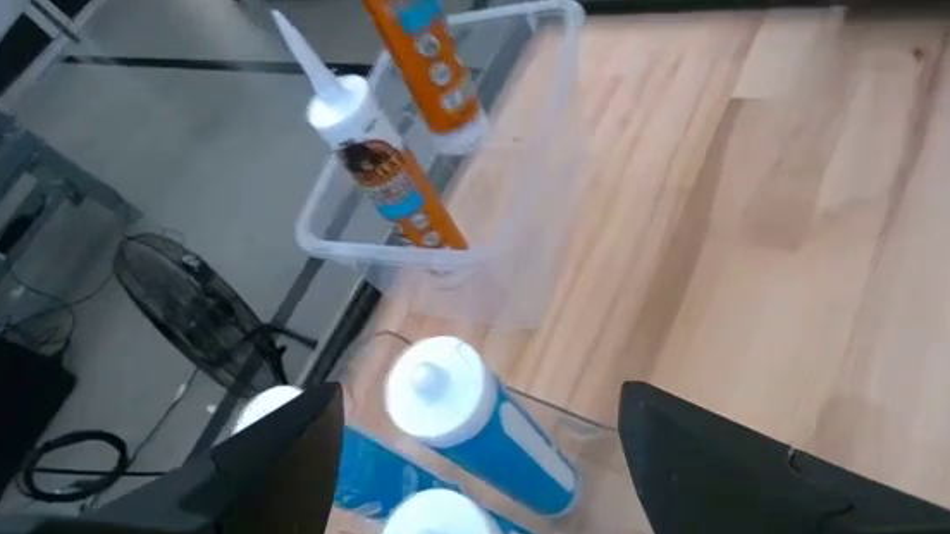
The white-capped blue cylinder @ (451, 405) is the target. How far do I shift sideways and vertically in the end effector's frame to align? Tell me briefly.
Move the gripper 3 millimeters left and 62 millimeters down.
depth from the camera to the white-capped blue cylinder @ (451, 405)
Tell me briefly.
The depth is 236 millimeters.
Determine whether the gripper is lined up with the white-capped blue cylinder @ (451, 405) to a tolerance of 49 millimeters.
No
